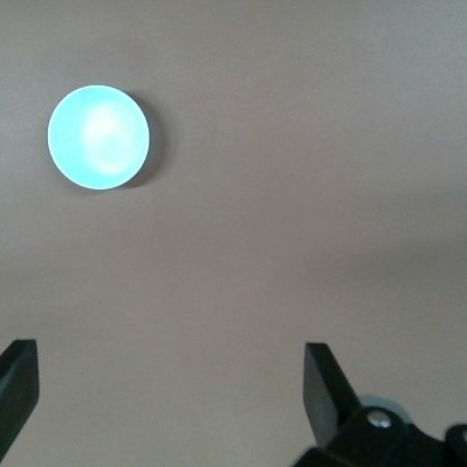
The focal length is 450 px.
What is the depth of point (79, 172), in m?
0.56
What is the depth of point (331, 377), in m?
0.12
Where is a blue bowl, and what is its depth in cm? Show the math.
Location: (97, 137)
Endpoints: (98, 86), (98, 190)
Span in the image = 190 - 86 = 104 px
True span ≈ 12.4 cm
Distance from the camera = focal length * true span / span in the image = 450 * 12.4 / 104 = 53.7 cm
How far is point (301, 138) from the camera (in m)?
0.55
